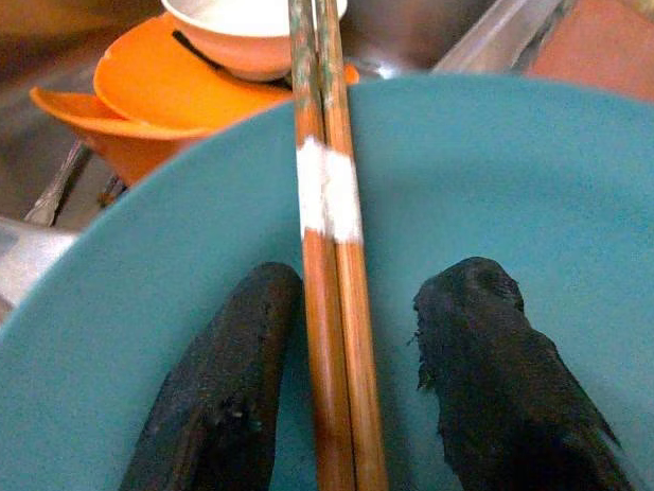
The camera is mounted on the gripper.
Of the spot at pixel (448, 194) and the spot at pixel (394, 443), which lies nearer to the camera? The spot at pixel (394, 443).
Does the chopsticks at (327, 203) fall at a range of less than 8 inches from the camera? Yes.
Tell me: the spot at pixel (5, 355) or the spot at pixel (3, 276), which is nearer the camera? The spot at pixel (5, 355).
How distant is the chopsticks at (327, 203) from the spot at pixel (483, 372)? 2.0 inches.
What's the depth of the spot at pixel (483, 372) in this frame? 2.7 inches.
